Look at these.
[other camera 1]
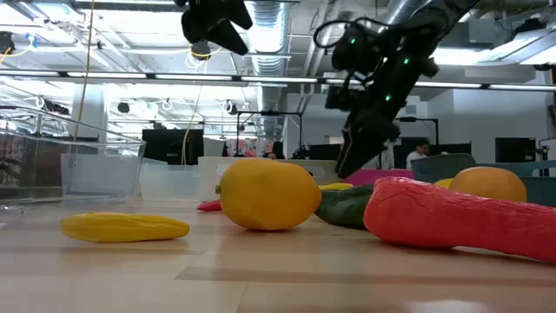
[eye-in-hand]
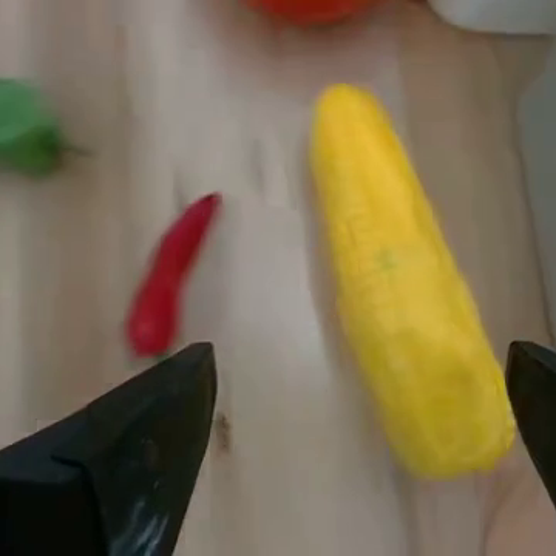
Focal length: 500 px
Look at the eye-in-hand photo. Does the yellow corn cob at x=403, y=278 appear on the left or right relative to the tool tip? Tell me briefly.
That's right.
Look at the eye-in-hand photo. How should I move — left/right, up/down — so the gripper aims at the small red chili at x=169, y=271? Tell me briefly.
Move 5.5 cm left and 0.5 cm up.
